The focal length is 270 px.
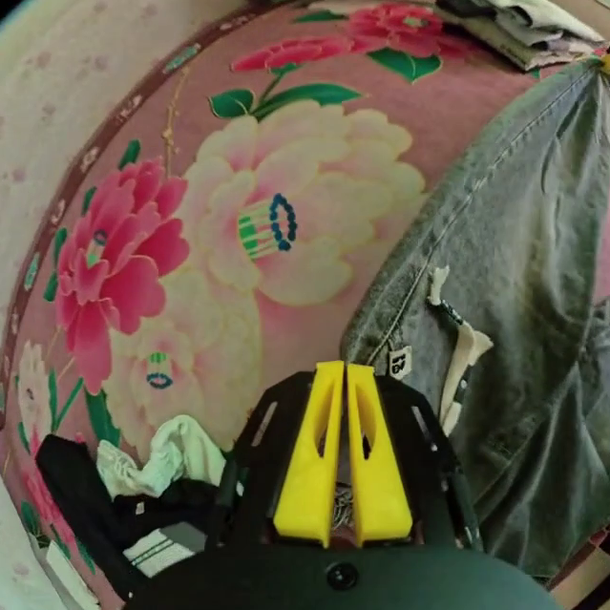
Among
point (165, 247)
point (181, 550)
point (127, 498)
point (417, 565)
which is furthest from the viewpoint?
point (165, 247)

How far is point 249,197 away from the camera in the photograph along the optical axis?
0.43m

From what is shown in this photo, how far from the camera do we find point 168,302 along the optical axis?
1.436ft

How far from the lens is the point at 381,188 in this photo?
1.184 ft

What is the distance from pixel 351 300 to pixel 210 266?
233 millimetres

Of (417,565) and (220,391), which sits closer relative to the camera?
(417,565)

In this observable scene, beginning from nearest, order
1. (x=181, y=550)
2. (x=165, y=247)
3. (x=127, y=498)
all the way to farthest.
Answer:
(x=181, y=550)
(x=127, y=498)
(x=165, y=247)

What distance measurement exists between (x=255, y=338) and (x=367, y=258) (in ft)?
0.60

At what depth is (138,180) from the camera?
0.57 metres

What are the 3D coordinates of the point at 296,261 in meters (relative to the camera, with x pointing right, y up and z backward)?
(-0.012, 0.061, -0.374)

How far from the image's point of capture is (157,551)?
9.33 inches

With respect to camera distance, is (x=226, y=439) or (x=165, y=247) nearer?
(x=226, y=439)

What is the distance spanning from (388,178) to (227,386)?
0.37m

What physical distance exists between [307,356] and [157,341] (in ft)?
0.91

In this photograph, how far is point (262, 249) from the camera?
397mm

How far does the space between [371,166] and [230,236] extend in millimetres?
238

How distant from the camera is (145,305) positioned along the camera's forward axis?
1.504 feet

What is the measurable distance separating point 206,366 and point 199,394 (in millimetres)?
45

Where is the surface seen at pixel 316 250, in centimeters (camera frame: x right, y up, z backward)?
(1.5, 7.5, -36.8)

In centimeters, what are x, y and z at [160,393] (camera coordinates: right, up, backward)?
(-24.8, -13.5, -40.4)

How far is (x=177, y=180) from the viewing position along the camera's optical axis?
0.51m

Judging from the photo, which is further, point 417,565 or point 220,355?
point 220,355

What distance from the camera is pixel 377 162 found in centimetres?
37.4
